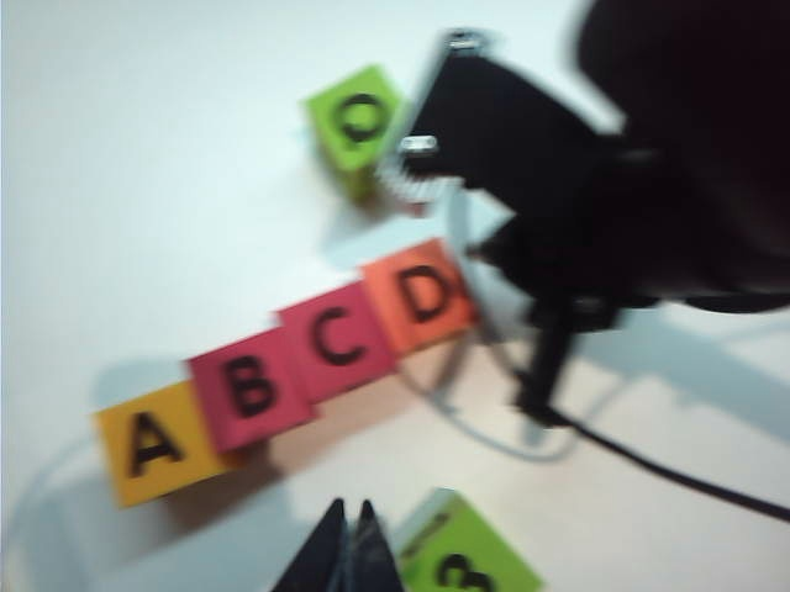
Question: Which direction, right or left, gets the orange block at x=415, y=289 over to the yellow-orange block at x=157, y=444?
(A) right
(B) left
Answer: (B)

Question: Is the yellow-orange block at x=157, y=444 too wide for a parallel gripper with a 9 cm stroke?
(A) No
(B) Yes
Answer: (A)

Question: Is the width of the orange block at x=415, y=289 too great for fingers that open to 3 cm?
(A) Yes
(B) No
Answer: (A)

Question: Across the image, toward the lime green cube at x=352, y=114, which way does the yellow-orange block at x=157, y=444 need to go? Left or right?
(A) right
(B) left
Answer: (A)

